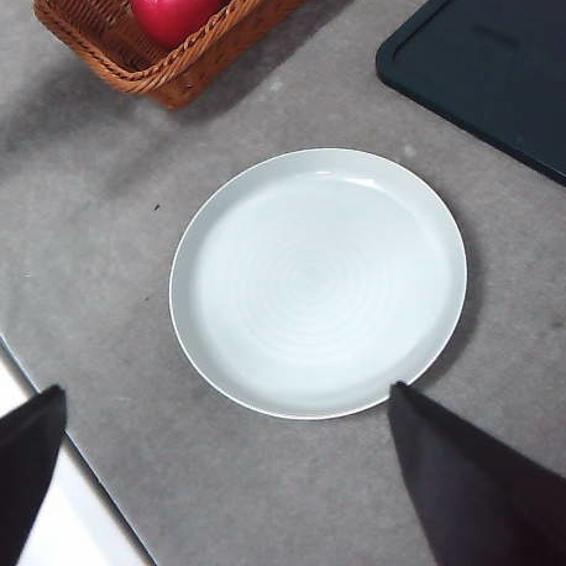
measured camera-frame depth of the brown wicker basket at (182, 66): 40.5 centimetres
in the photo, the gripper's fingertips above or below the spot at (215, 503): above
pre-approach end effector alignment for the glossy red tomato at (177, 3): left 3.9 centimetres / up 10.7 centimetres
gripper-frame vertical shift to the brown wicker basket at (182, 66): up 6.2 centimetres
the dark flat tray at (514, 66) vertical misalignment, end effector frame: up 6.2 centimetres
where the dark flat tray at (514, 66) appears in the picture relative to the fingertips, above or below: above
